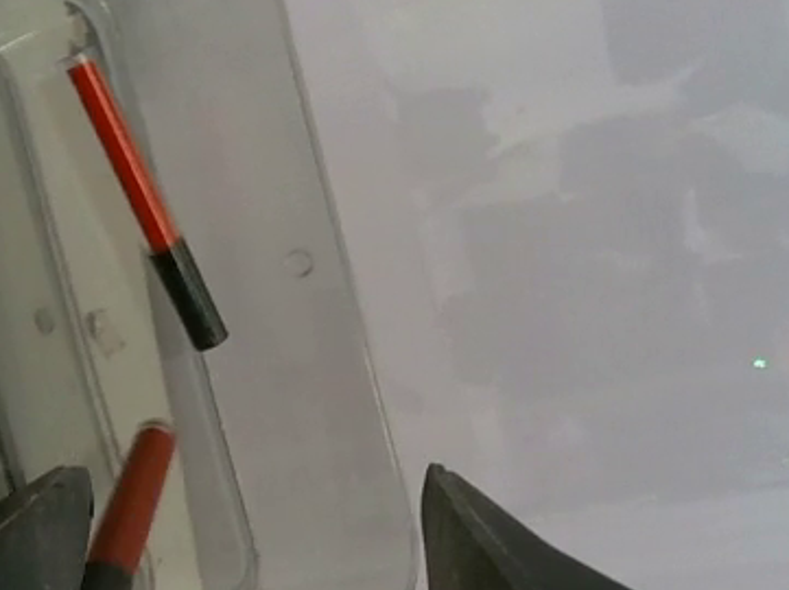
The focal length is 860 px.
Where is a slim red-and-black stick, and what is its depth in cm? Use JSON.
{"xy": [173, 261], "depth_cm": 29.2}
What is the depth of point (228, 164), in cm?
30.5
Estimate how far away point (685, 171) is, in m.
0.281
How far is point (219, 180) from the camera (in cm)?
30.6
